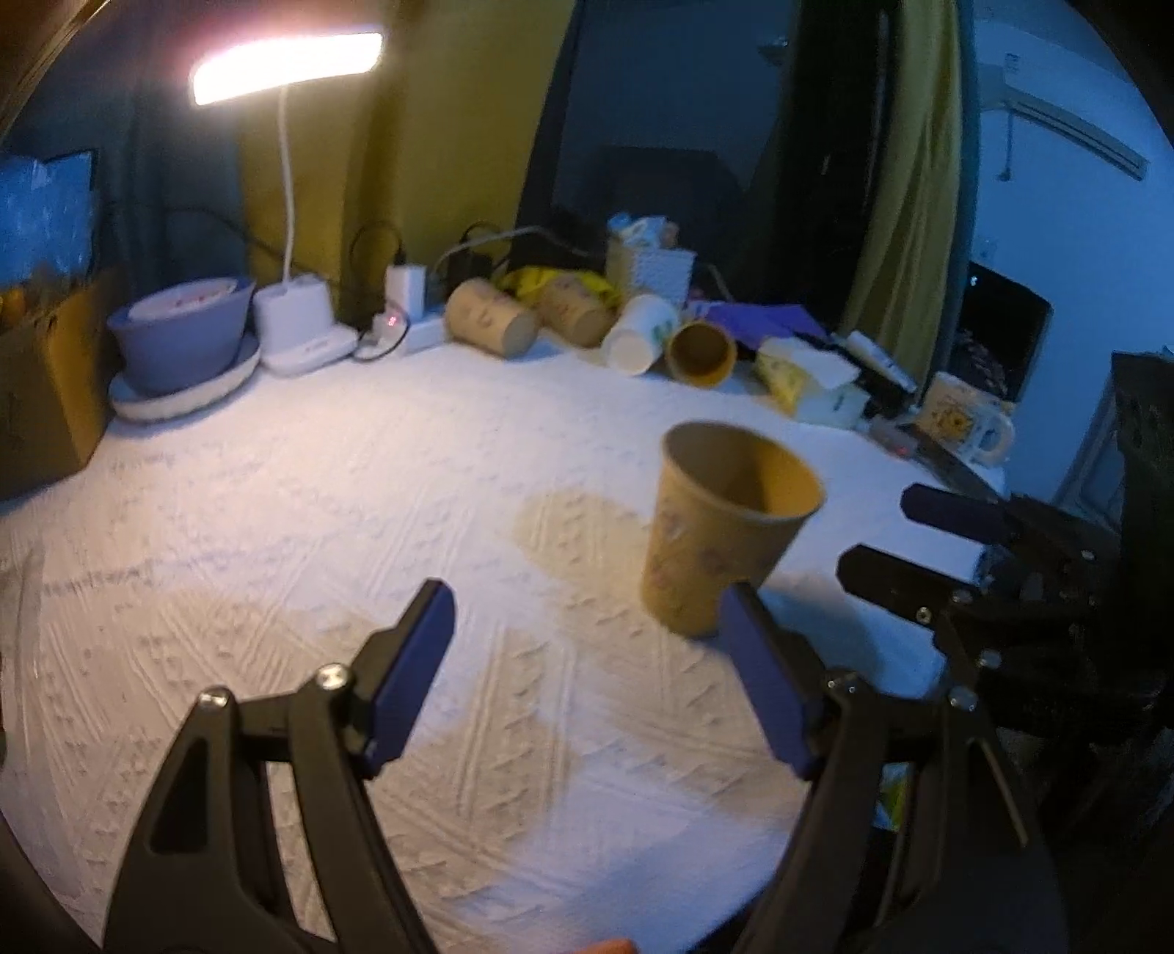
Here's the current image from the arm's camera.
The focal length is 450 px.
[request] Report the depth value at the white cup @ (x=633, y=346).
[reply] Around 43.2 centimeters.
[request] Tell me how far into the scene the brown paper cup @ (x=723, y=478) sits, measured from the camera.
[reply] Around 21.5 centimeters.
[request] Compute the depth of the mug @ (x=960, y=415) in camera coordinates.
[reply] Around 39.2 centimeters.
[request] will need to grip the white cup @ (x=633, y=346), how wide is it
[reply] Around 5.3 centimeters.
